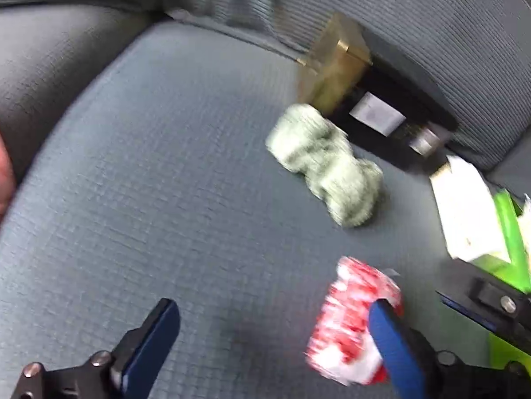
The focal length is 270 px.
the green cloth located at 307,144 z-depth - 18.7 centimetres.
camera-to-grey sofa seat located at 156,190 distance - 15.4 centimetres.
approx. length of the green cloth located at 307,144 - 9.7 centimetres.
